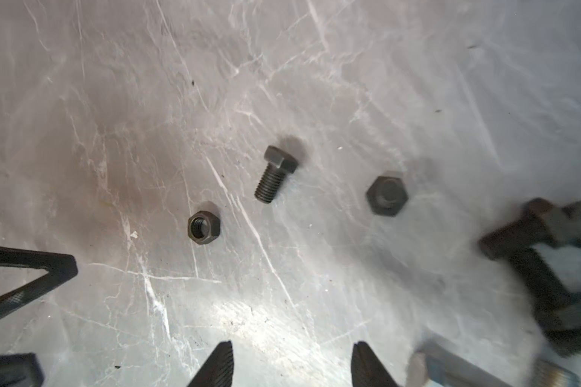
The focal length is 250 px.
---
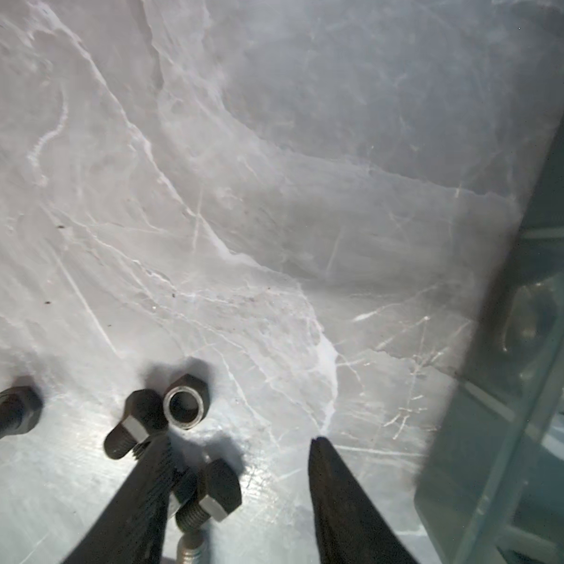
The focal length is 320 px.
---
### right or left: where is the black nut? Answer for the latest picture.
Left

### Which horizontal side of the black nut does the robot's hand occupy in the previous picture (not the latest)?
Right

